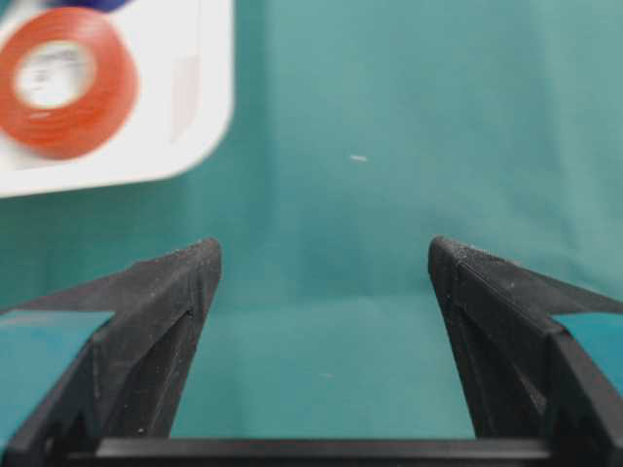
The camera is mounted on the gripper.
> Pick the nearer of the point at column 436, row 326 and the point at column 262, row 48.
It's the point at column 436, row 326.
> Judging by depth only, is the point at column 317, row 409 nearer to the viewer than the point at column 37, row 214? Return a boolean.
True
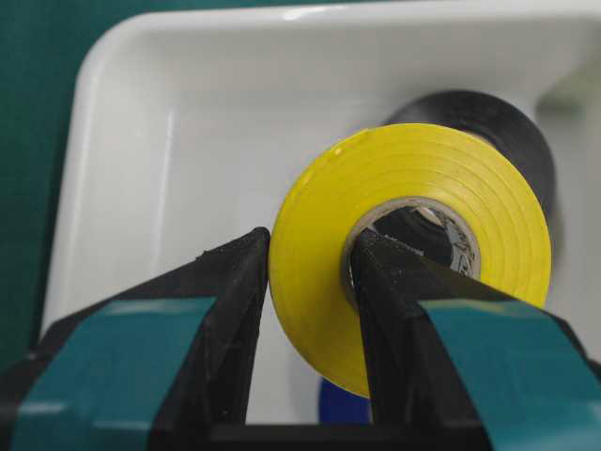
> Pick the nearer of the point at column 269, row 155 and the point at column 454, row 277.
It's the point at column 454, row 277.
> Judging by depth only, is the point at column 76, row 200 nearer to the viewer than the point at column 175, row 275? Return a boolean.
False
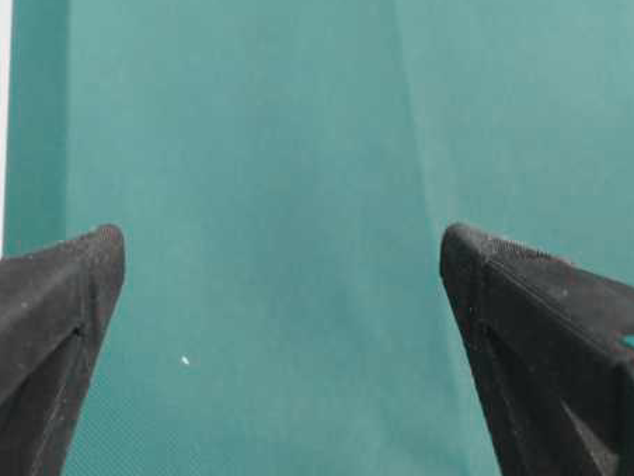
> Pick the nearer of the point at column 27, row 268 and the point at column 401, row 32.
It's the point at column 27, row 268.
> Judging by depth only, is the point at column 572, row 76 nearer to the viewer than the point at column 544, row 319? Return a boolean.
False
